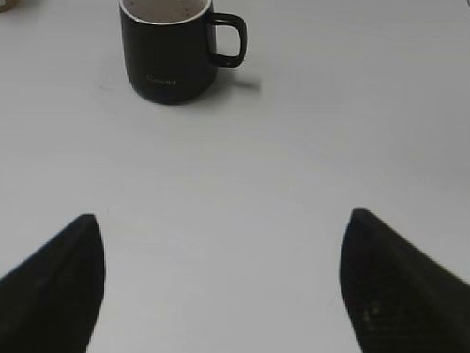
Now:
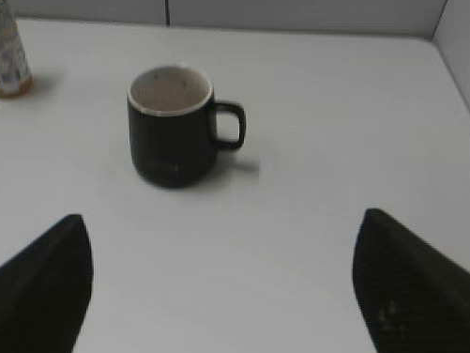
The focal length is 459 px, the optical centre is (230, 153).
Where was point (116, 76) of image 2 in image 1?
out of view
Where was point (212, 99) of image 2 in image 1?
[211, 9]
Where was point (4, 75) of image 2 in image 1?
out of view
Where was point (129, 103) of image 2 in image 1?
[122, 13]
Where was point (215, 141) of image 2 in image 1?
[214, 56]
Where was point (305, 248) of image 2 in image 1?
[306, 164]
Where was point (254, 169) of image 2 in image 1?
[255, 86]
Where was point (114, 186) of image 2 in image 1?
[111, 103]
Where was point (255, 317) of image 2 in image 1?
[255, 230]
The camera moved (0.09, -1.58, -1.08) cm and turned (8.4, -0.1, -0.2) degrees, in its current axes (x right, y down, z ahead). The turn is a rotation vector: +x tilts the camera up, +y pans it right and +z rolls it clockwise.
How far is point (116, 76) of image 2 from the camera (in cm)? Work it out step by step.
Match in image 1: out of view, so can't triangulate
Depth by eye ≈ 58.9 cm
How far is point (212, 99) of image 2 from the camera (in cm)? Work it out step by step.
Match in image 1: (211, 9)
Lens distortion: small
With the camera's turn undone = (211, 9) rotated by (-8.4, 0.1, 0.2) degrees = (213, 80)
Shift in y = 80 − 99 = -19 px
Pixels from centre = 80 − 153 = -73 px
Depth = (focal length × move down − pixels from centre × move ahead) / shift = (459 × (-1.58) − (-73) × (-1.08)) / (-19) = (-725.22 − 78.84) / (-19) = -804.06 / (-19) = 42.3 cm
